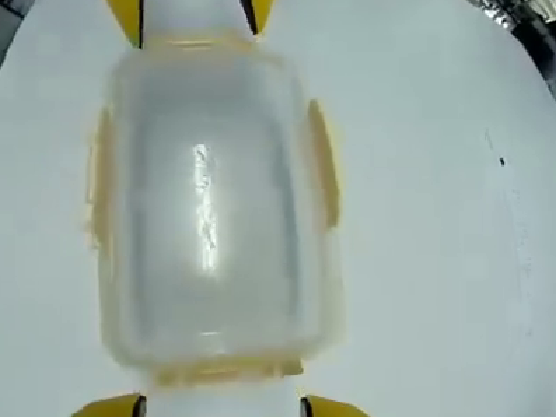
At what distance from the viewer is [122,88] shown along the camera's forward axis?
210 millimetres

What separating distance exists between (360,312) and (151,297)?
14.9 cm

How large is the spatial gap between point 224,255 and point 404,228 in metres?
0.148

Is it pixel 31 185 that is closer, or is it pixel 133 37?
pixel 133 37

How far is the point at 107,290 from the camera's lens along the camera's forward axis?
6.54 inches

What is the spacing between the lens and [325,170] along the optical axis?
0.227 m

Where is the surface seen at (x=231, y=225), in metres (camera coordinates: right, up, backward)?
(-0.031, -0.012, -0.198)

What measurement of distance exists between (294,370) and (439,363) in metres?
0.141

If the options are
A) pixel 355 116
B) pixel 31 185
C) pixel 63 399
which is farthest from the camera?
pixel 355 116

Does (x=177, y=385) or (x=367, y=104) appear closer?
(x=177, y=385)

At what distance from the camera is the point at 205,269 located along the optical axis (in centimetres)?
18.6

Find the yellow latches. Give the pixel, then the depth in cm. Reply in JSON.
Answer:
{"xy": [324, 164], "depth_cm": 22.9}

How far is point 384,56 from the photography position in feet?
0.964

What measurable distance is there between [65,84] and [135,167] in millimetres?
123

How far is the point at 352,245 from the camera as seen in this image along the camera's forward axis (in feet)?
0.707

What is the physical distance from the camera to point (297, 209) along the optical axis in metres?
0.213

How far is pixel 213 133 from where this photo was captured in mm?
214

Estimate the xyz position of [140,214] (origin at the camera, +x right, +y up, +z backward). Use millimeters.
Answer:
(-93, -3, -186)
